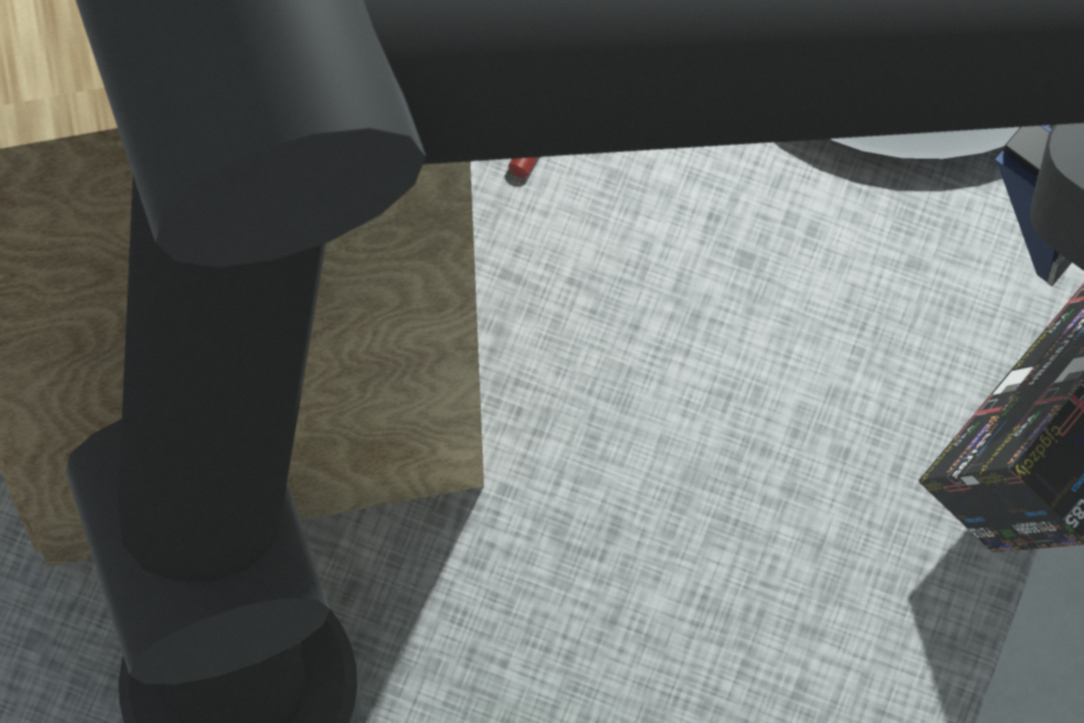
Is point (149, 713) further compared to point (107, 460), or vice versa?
point (149, 713)

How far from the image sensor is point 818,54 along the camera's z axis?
0.901 m

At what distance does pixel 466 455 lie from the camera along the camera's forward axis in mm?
1300

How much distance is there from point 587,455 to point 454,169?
11.63 inches

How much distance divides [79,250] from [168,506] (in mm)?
84

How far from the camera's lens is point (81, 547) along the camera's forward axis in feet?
4.306

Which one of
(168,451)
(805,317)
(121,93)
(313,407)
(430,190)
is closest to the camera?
(121,93)

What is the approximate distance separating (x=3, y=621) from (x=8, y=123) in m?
0.365

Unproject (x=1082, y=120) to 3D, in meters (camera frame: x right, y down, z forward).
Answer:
(0.144, -0.064, 0.980)

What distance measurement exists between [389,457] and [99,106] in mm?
317

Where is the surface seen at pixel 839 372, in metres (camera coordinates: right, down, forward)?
(0.109, 0.004, 1.352)

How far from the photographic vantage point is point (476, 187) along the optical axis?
4.520 feet

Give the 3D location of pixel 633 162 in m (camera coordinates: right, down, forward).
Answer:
(0.035, -0.075, 1.381)

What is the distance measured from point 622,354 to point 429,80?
0.525 m

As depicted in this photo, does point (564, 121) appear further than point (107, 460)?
No

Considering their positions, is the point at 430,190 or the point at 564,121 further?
the point at 430,190

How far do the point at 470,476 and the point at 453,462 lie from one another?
0.019m

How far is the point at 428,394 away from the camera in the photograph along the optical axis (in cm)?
123.4

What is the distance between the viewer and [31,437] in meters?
1.199

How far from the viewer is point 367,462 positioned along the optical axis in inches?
50.67

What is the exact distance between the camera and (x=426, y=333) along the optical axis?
118.1cm

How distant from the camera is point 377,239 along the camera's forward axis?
1100 mm

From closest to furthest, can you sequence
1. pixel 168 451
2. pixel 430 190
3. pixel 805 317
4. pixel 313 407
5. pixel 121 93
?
pixel 121 93 < pixel 168 451 < pixel 430 190 < pixel 313 407 < pixel 805 317
